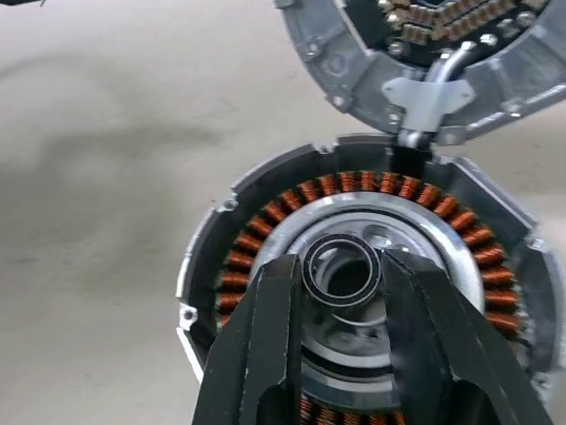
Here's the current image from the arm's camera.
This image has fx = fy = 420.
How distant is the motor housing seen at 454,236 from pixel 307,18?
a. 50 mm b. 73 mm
b.
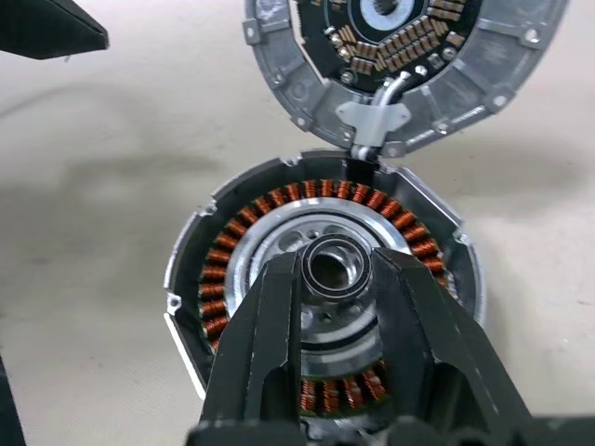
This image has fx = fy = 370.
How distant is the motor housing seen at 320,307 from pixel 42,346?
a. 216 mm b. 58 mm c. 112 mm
c.
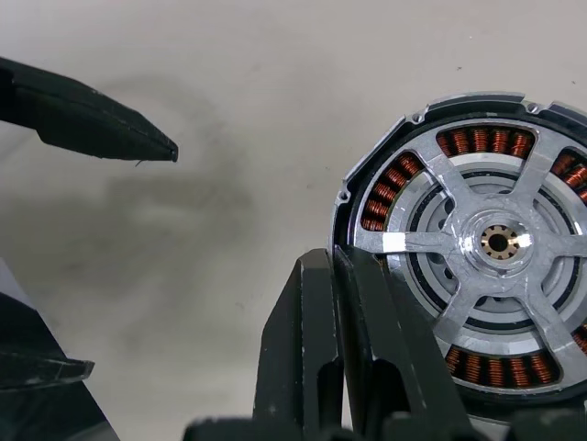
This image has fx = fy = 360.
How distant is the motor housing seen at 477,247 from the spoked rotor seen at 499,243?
6 mm
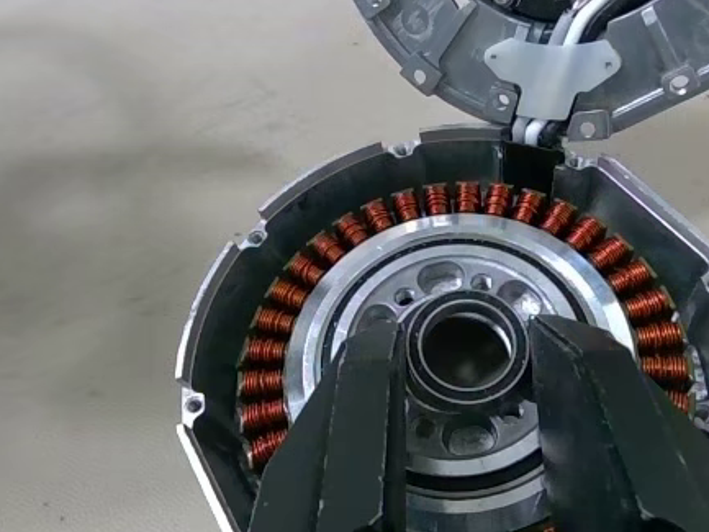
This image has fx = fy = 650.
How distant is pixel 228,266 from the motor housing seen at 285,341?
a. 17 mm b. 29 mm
a.
